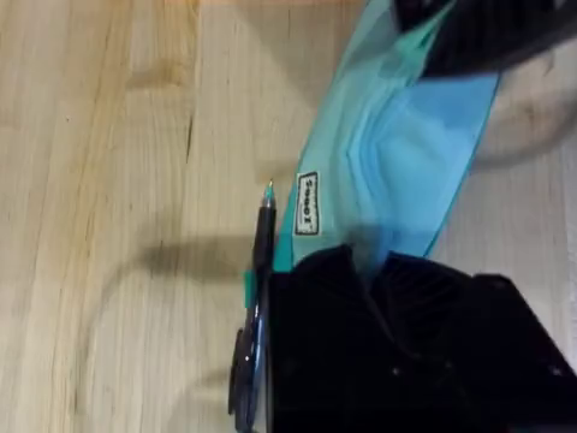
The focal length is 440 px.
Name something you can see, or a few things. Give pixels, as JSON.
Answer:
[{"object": "dark pen", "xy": [259, 315]}]

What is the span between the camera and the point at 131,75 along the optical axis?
28.7 centimetres

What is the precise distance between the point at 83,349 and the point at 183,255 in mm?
82

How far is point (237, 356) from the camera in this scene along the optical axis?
0.254 m

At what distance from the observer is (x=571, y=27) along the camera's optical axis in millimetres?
118

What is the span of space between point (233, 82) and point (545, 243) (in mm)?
212

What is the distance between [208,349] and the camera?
0.256m

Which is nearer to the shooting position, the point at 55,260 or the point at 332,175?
the point at 332,175

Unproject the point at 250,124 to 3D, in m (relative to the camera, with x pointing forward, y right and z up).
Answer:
(0.280, -0.024, 0.059)

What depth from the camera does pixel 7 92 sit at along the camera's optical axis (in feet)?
0.939

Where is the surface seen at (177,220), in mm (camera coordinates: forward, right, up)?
(270, -70, -3)

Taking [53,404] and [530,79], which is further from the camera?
[530,79]

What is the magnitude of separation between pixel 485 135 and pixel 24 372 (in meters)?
0.316

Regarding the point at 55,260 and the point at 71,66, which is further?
the point at 71,66

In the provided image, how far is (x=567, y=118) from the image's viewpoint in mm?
279

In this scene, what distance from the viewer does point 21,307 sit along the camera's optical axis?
261 millimetres

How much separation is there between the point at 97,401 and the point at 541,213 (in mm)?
284

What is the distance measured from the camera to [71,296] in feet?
0.860
